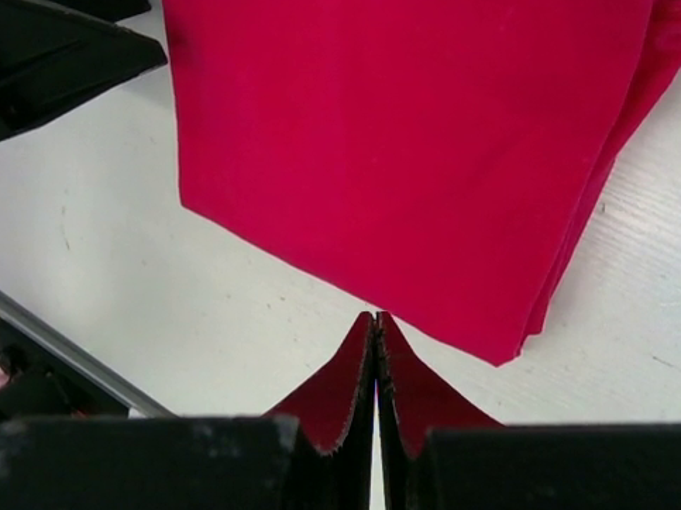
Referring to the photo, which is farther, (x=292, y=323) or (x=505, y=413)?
(x=292, y=323)

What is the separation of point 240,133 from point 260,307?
5.33 inches

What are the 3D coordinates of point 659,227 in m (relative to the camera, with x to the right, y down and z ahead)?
(0.140, -0.012, 0.233)

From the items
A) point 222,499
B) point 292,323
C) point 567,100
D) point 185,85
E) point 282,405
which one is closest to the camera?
point 222,499

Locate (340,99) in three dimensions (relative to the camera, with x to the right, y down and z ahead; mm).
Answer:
(0, -74, 264)

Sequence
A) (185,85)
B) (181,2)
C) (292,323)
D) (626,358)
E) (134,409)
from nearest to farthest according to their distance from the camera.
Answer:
(626,358)
(181,2)
(185,85)
(292,323)
(134,409)

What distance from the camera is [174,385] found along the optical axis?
1.617 feet

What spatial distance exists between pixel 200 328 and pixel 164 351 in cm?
6.1

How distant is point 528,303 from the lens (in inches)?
10.10

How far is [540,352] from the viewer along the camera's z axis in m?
0.289

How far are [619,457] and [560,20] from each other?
21.9 centimetres

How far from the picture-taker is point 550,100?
8.72 inches

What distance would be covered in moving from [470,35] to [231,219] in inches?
7.06

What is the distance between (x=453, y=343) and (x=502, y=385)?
48 millimetres

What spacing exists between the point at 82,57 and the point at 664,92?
0.826ft

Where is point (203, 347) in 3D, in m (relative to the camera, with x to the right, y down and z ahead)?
(-0.107, 0.073, 0.447)

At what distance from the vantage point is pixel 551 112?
0.223 m

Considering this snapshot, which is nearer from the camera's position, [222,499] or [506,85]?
[222,499]

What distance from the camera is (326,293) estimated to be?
1.162ft

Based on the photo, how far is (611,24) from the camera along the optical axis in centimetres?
19.8

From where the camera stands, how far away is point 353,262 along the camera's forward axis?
0.300m

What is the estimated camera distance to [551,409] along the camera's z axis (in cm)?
30.0
